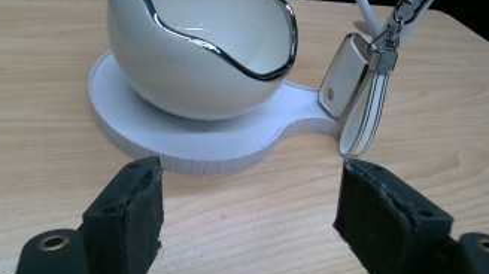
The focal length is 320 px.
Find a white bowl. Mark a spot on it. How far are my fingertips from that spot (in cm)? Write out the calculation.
Where the fingertips would meet: at (248, 184), depth ≈ 11.4 cm
White bowl: at (210, 52), depth ≈ 18.1 cm
Forward = object depth - fingertip depth = 18.1 - 11.4 = 6.7 cm
Right of the fingertips ≈ -1.5 cm
Down from the fingertips ≈ -6.9 cm
Distance = √(forward² + right² + down²) = √(6.7² + (-1.5)² + (-6.9)²) = 9.7 cm
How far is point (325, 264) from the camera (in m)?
0.208
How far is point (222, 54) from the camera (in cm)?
18.4
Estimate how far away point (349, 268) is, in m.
0.209
